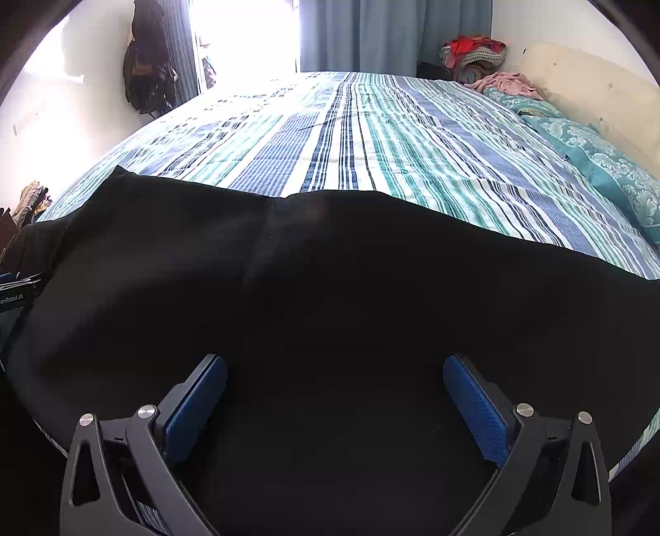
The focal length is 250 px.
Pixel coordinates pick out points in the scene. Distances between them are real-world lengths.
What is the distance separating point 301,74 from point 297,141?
132.1cm

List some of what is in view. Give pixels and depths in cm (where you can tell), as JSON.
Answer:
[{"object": "striped cover", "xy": [351, 136], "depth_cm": 30.6}, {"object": "cream headboard", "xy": [590, 87]}]

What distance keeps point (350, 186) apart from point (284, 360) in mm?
153

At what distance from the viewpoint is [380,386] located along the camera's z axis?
3.84 inches

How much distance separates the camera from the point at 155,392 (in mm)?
91

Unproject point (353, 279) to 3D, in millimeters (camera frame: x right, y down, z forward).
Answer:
(10, -2, 120)

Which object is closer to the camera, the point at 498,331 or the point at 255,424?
the point at 255,424

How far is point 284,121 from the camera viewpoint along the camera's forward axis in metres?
0.37

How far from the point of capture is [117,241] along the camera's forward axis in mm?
134

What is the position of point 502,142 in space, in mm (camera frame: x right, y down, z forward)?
(359, -300, 388)

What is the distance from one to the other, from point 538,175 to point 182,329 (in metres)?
0.48

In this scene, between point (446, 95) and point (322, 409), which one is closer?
point (322, 409)

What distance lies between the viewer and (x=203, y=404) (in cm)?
7.9

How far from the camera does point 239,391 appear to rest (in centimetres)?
9.6

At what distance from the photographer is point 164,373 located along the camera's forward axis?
0.10 m

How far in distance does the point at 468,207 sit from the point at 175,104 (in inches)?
101.80

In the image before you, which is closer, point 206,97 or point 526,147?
point 526,147

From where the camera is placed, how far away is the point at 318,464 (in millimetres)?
76
